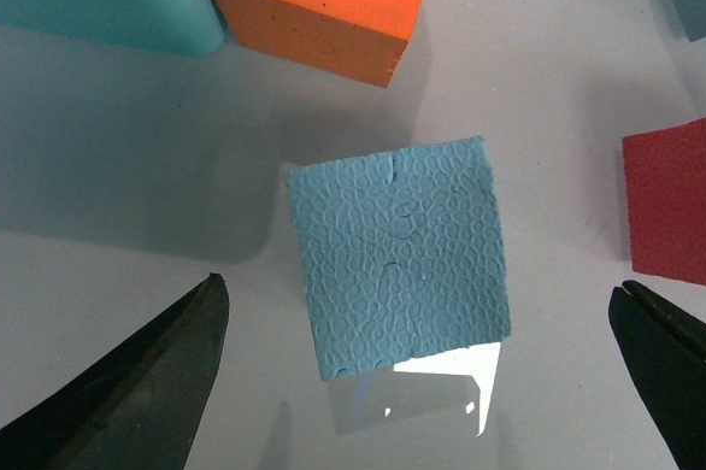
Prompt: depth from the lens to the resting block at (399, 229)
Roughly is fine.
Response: 5 inches

